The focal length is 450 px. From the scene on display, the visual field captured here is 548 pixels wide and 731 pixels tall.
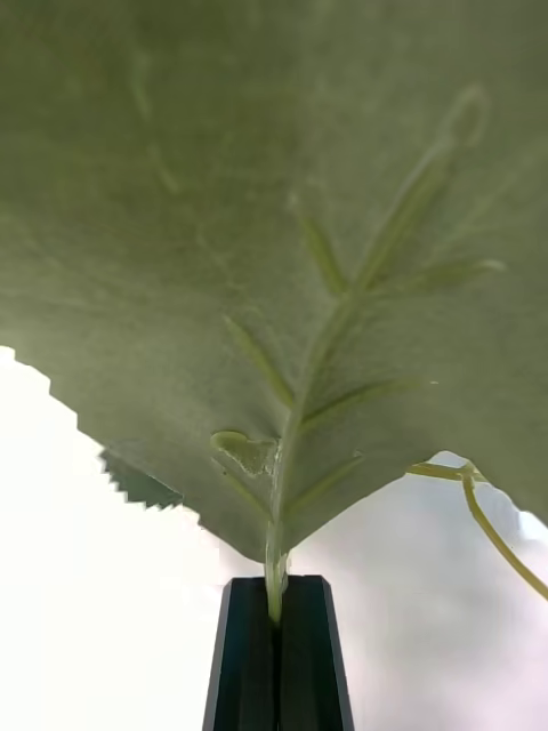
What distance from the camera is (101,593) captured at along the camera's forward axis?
0.194 metres

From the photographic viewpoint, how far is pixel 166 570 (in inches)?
7.08

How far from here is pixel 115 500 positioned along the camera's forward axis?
0.207m

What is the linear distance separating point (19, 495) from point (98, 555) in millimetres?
76

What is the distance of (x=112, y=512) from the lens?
206 mm

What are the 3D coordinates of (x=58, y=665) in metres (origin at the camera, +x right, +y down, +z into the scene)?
(-0.091, 0.130, 0.193)

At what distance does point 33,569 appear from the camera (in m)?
0.222

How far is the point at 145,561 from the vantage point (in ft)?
0.612

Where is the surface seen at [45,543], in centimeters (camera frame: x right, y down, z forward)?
(-11.2, 8.9, 22.4)

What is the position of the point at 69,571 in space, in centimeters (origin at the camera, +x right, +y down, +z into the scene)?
(-9.3, 9.6, 20.9)

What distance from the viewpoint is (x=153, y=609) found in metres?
0.177

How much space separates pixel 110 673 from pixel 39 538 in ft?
0.264

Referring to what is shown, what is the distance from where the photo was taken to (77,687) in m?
0.184

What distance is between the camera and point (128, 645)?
0.585 feet
